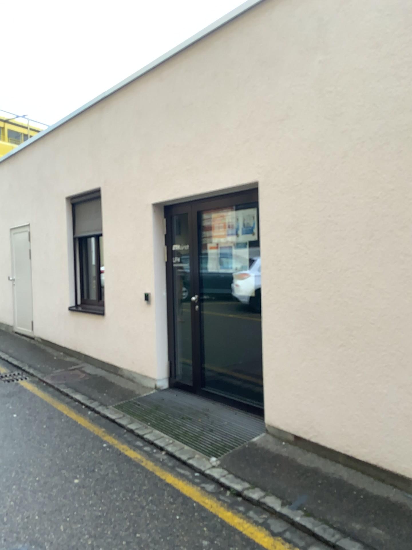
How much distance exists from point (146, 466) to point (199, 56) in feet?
12.3

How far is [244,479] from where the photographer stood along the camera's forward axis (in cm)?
325

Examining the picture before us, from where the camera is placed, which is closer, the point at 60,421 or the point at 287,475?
the point at 287,475

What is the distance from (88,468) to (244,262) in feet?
7.31

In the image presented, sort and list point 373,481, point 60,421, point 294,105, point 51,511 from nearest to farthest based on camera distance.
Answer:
point 51,511 → point 373,481 → point 294,105 → point 60,421

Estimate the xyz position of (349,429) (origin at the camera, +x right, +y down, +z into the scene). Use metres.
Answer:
(1.05, 1.16, 3.27)

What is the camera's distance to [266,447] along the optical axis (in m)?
3.69

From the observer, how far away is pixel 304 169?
3510 millimetres

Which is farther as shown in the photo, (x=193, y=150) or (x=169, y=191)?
(x=169, y=191)

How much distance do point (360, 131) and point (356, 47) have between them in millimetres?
581

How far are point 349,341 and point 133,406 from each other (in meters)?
2.58

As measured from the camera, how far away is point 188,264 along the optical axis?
4.96 metres

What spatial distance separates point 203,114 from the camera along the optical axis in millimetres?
4410

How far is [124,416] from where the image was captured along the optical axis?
14.8ft

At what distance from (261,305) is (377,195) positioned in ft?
4.45

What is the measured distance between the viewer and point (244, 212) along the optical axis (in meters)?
4.33

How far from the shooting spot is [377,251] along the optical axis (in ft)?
10.0

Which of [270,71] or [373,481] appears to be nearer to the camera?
[373,481]

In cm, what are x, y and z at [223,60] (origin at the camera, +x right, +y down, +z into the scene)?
(17, -193, 416)

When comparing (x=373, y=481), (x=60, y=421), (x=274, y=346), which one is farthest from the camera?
(x=60, y=421)

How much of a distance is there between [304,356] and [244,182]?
1.59m

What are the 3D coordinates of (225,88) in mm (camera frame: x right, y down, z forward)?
(186, -1668, 4160)

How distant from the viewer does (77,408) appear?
4.78 metres
